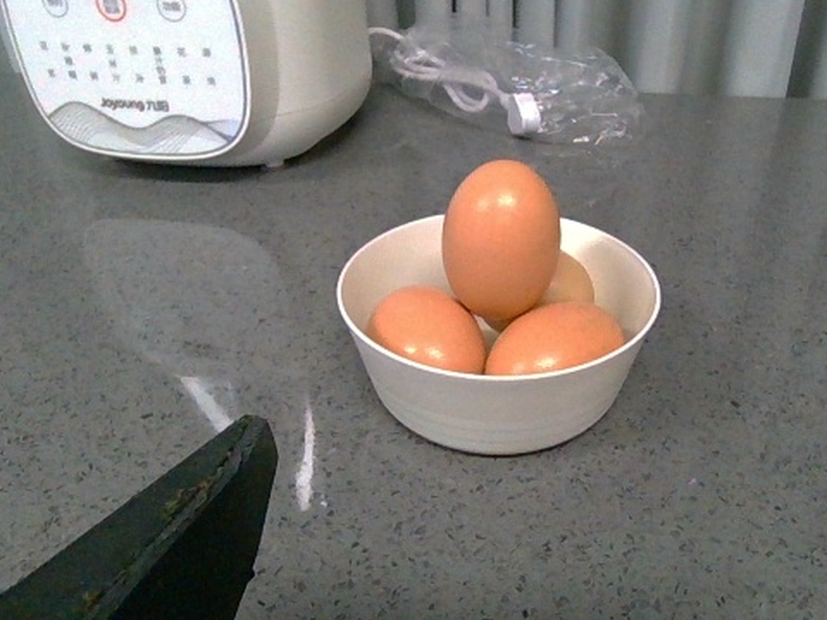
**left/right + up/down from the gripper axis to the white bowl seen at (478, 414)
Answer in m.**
left: 0.011 m and down: 0.076 m

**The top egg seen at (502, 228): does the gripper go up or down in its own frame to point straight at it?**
down

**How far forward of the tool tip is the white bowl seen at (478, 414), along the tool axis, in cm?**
9.3 cm

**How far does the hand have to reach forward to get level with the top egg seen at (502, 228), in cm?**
13.4 cm

